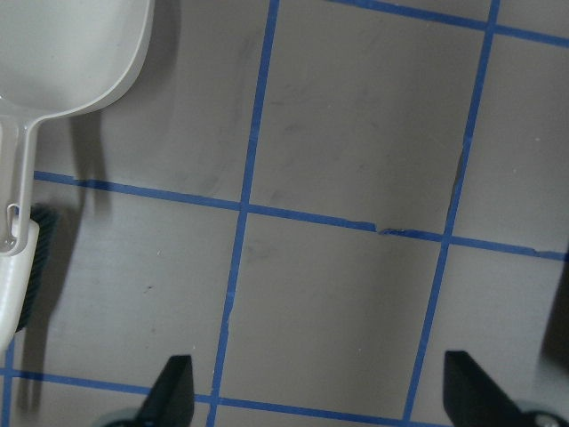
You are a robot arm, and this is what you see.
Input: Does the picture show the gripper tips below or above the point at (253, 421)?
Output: above
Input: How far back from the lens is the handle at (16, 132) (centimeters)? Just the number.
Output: 37.9
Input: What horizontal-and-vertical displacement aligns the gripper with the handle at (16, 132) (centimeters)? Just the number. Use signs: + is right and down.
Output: -26.3, -11.0
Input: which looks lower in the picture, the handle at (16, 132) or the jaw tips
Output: the jaw tips
